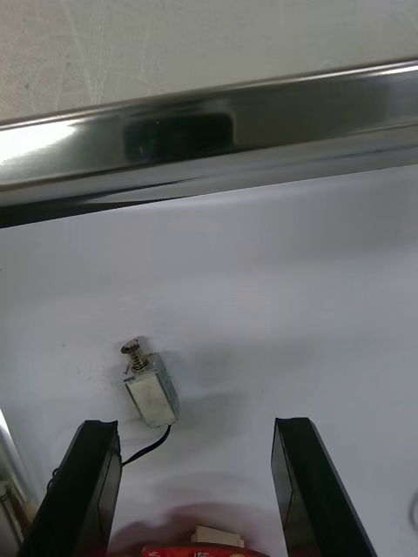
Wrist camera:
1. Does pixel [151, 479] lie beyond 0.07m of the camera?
Yes.
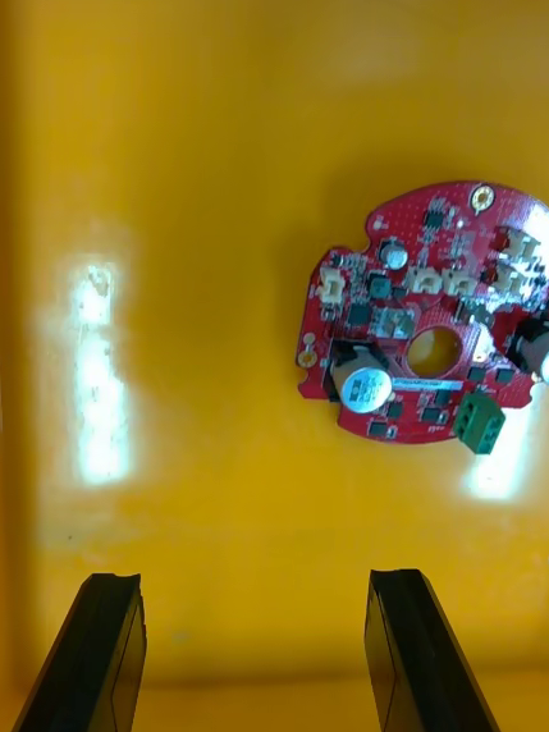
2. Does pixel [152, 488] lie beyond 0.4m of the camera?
No.
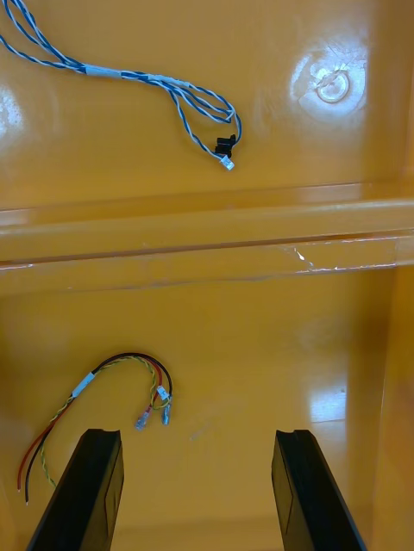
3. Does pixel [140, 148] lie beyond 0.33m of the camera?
No.
